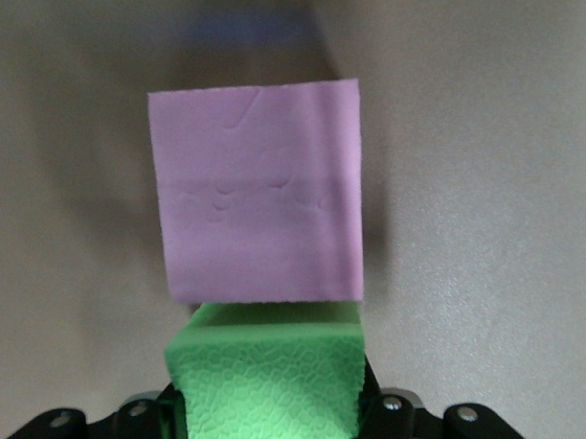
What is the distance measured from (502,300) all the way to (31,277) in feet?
0.720

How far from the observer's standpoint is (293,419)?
120 mm

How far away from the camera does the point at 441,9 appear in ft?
0.501

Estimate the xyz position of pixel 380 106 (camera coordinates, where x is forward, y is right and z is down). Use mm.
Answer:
(162, 35, -46)

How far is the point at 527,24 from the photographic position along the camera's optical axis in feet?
0.490

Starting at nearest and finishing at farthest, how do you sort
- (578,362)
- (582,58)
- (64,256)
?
(582,58) → (578,362) → (64,256)

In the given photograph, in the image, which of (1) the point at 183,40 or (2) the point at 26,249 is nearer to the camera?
(1) the point at 183,40

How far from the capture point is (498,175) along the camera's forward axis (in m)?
0.161

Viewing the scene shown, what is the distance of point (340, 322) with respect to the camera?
0.123 m

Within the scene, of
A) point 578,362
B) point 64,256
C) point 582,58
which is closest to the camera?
point 582,58

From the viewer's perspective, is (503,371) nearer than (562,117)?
No

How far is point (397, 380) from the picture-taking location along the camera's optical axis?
184mm

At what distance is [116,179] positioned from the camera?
18.3 cm

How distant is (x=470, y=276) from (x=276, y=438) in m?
0.103

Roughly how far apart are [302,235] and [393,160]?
71 mm

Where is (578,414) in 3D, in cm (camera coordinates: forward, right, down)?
(17.6, 12.8, 8.7)

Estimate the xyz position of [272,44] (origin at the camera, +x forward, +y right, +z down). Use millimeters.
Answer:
(164, -8, -71)

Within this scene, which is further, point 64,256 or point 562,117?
point 64,256

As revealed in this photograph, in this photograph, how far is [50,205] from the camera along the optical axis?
191 millimetres

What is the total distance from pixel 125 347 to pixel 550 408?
0.201 meters

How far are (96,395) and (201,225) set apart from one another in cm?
14.8

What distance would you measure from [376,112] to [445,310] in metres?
0.091

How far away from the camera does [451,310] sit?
174 millimetres
